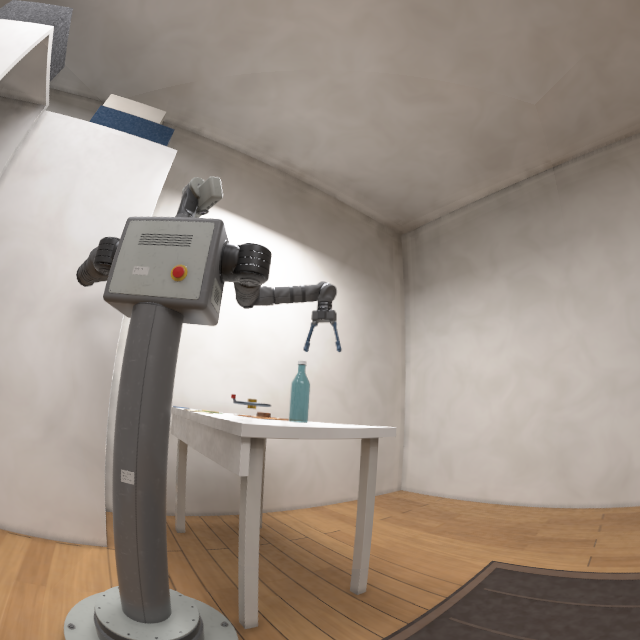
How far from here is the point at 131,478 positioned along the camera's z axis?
1.982 feet

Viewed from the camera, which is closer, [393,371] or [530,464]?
[530,464]

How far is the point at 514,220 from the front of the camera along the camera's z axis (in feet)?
8.47

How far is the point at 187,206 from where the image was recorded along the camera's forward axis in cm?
90.8

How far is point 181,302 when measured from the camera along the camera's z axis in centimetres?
74.6

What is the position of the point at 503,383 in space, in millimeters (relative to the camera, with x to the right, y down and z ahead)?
(1589, 550, 2406)

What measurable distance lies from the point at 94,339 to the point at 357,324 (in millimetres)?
2289

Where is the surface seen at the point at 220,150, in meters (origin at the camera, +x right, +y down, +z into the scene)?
(-0.886, -1.510, 2.466)

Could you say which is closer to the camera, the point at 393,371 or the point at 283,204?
the point at 283,204

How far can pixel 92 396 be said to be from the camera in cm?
117.3

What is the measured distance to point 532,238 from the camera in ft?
7.89

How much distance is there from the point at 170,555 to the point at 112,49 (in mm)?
3225

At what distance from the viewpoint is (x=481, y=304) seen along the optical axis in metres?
2.76

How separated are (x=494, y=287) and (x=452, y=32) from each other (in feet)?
7.20

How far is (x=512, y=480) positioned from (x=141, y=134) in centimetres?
374.0

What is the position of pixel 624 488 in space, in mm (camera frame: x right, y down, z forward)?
(2191, 1212, 1296)

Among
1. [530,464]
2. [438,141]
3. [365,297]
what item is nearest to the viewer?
[530,464]

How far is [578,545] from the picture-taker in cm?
100.7

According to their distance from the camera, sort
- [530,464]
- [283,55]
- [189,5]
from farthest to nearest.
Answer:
[530,464]
[283,55]
[189,5]

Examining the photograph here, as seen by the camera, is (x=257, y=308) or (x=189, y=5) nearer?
(x=189, y=5)

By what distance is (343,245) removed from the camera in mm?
3142

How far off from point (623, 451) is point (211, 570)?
270.8 centimetres

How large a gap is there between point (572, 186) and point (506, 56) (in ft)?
4.52
